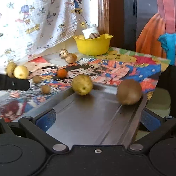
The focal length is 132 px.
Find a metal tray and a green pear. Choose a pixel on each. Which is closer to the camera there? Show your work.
Metal tray: at (96, 118), depth ≈ 24.5 cm
Green pear: at (82, 87), depth ≈ 30.4 cm
Comparison: 24.5 < 30.4
Closer to the camera: metal tray
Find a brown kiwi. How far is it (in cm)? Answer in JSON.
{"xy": [129, 92], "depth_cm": 26.2}
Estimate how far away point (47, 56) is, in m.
0.61
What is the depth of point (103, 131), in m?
0.21
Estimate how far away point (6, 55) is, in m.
0.41
